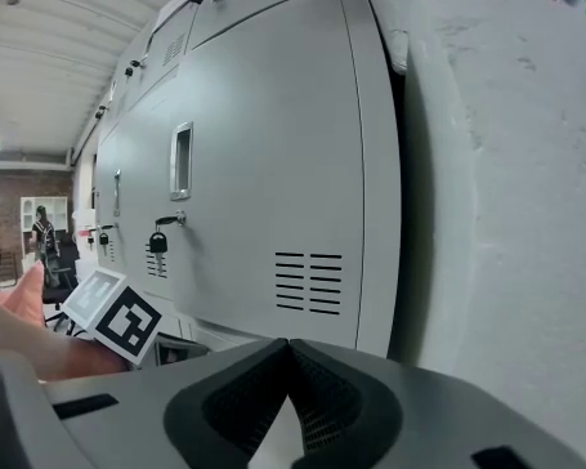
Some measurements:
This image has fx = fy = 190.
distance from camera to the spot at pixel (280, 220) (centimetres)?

19.2 centimetres.

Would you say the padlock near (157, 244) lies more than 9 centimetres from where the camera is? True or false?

True

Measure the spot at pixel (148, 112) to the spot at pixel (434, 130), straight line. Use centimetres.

Estimated: 47.4 centimetres.

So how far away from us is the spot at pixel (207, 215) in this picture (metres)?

The spot at pixel (207, 215) sits about 0.226 metres away.

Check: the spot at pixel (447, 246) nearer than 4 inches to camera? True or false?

False

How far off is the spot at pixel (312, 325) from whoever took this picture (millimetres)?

Approximately 187 millimetres.

